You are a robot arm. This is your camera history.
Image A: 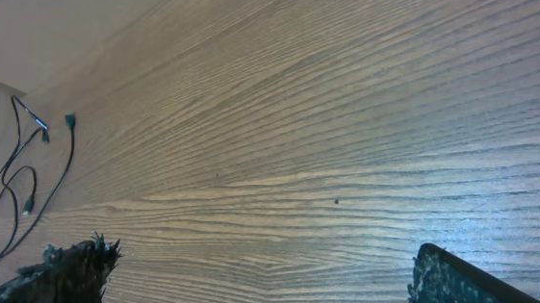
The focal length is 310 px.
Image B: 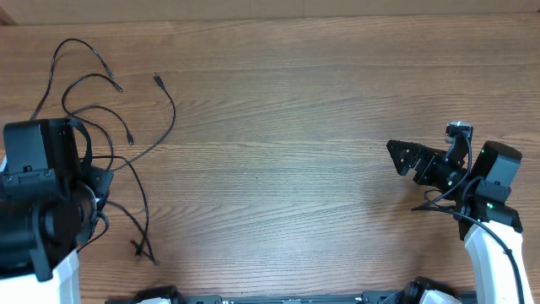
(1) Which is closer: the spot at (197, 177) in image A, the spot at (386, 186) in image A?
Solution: spot at (386, 186) in image A
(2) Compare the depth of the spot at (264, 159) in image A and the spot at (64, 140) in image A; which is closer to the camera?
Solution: spot at (264, 159) in image A
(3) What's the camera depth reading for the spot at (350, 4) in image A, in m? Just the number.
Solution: 0.300
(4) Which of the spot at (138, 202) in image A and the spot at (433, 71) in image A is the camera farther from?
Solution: spot at (138, 202) in image A
